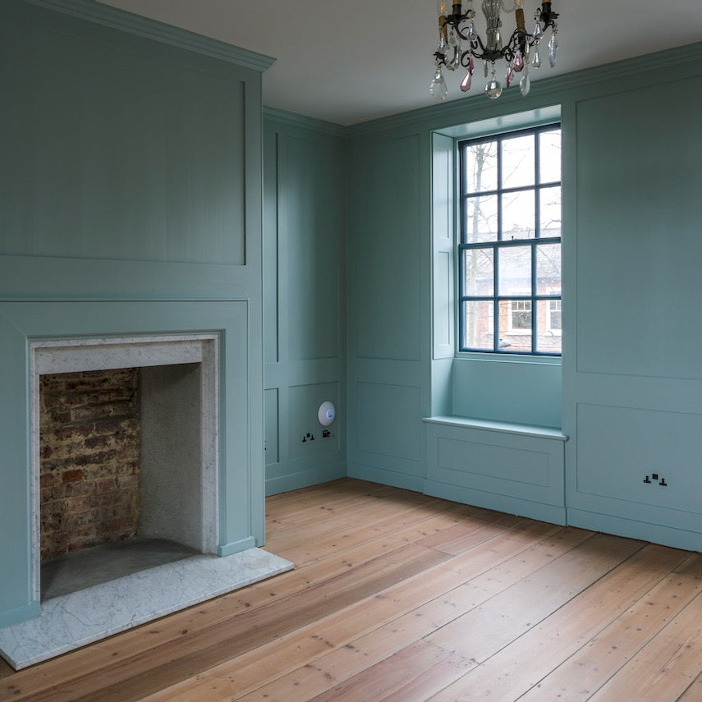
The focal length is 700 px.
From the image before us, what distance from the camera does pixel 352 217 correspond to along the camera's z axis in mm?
5641

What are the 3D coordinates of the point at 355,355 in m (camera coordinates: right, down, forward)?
(0.04, 0.03, 5.69)

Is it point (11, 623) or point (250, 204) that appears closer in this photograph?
point (11, 623)

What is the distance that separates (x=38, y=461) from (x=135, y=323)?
2.62 feet

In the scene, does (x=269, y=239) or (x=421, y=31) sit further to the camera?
(x=269, y=239)

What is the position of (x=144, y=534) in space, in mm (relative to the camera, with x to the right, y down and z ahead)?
(-1245, 1106, 4219)

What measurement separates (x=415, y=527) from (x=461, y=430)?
84 centimetres

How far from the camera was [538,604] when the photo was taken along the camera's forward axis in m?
3.32

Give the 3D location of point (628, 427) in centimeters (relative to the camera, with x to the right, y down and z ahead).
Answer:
(167, 46, 421)

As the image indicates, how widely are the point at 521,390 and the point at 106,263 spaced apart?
2.97m

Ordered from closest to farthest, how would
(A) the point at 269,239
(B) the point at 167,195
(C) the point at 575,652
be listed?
(C) the point at 575,652 < (B) the point at 167,195 < (A) the point at 269,239

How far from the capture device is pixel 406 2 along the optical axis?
3.31 metres

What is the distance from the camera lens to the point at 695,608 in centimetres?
325

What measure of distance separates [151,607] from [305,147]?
350cm

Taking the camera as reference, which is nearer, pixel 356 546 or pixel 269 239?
pixel 356 546

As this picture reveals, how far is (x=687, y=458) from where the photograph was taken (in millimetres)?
3988

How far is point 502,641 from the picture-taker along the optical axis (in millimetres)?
2963

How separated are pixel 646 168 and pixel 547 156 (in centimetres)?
87

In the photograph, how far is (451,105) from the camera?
195 inches

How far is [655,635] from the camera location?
3004mm

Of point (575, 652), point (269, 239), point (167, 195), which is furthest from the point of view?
point (269, 239)

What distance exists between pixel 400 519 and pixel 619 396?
1603 mm

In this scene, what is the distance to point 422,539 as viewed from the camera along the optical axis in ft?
13.9
